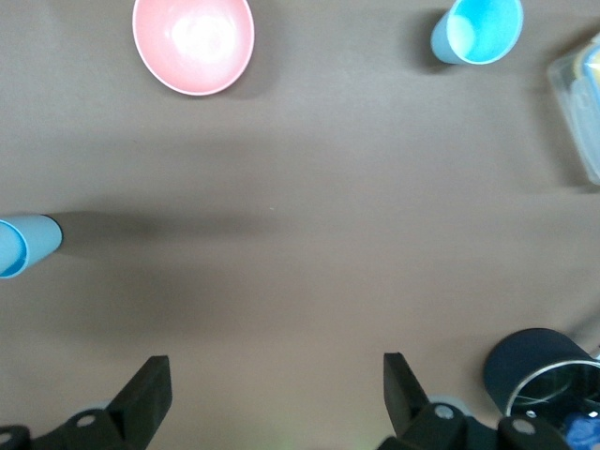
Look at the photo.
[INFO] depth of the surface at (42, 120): 0.478m
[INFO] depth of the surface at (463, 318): 0.573m
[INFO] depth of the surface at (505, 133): 0.485m
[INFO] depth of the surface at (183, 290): 0.556m
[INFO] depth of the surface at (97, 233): 0.527m
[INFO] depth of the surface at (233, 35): 0.435m
